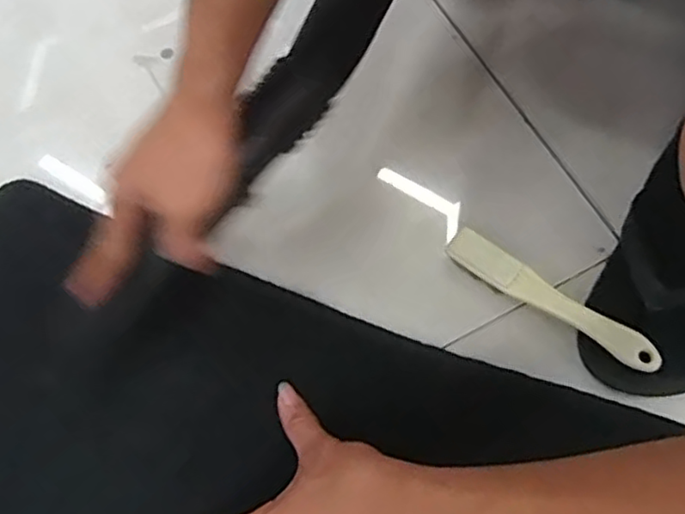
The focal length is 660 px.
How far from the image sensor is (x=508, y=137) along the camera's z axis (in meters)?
0.57

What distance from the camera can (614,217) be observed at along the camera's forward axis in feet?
1.74

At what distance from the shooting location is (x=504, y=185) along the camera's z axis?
1.856 ft

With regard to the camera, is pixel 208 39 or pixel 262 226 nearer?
pixel 208 39

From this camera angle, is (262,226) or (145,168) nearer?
(145,168)

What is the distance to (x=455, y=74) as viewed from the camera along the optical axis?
59.3 cm

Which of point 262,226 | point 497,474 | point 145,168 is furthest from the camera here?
point 262,226

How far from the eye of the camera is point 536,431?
0.47 meters

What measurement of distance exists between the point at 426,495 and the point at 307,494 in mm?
78

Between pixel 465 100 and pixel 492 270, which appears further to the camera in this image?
pixel 465 100

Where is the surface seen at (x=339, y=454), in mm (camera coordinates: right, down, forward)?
(-2, 121, 402)

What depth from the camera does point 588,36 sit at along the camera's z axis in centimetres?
60.2

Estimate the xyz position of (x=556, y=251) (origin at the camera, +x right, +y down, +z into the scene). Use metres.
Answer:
(0.173, -0.004, 0.534)

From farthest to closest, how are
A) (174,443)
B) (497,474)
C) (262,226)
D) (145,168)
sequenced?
(262,226)
(174,443)
(145,168)
(497,474)

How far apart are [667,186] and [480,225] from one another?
144 mm

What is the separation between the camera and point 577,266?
1.712ft

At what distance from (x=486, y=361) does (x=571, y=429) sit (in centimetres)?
7.4

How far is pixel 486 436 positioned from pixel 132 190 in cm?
29.3

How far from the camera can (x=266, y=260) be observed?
0.51 meters

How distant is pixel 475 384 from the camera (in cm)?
48.4

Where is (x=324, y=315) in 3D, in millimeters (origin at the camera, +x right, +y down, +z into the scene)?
(-14, 45, 501)

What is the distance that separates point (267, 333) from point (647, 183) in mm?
315

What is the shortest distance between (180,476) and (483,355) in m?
0.23
